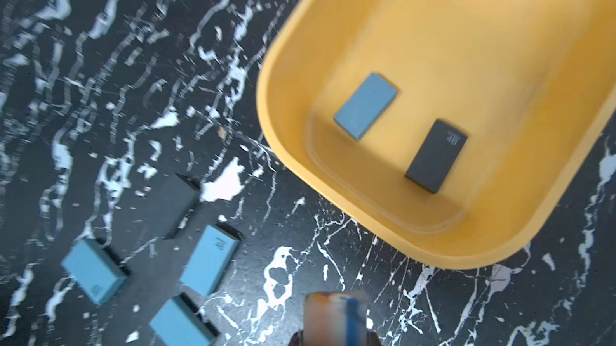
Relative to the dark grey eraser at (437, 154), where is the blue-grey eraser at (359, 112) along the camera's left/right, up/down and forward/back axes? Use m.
left: 0.054, up: 0.030, forward: 0.008

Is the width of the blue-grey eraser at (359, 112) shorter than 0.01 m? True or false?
false

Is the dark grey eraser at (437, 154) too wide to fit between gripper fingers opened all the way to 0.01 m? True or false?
true

